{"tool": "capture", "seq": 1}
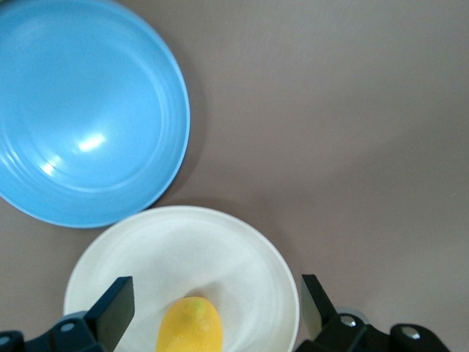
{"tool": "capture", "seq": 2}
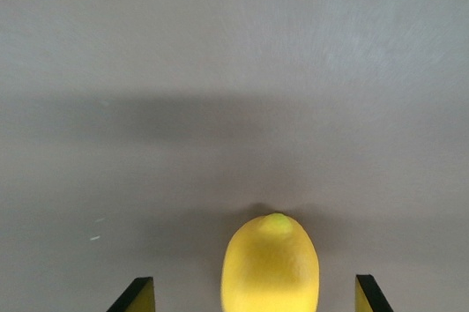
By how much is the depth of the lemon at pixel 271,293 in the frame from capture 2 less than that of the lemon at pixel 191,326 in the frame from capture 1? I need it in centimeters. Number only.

5.4

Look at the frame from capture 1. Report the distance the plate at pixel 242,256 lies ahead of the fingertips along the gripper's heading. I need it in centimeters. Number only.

11.1

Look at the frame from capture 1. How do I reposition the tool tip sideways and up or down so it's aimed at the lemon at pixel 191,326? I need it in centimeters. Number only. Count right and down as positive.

[-2.7, 7.8]

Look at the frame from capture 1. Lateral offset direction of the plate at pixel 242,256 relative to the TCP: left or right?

right

